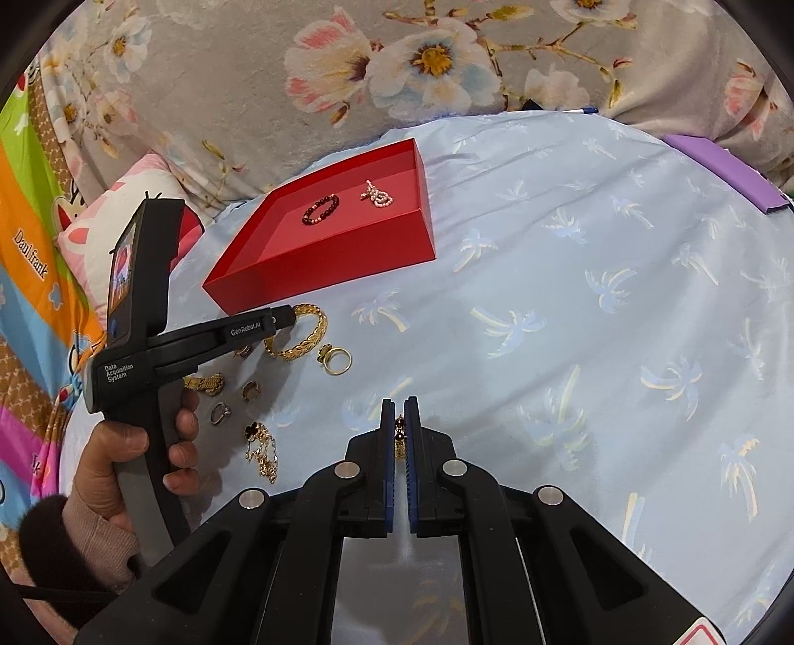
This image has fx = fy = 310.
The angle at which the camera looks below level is 43 degrees.
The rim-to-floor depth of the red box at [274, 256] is 4.7 centimetres.
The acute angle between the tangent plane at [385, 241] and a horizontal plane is 90 degrees.
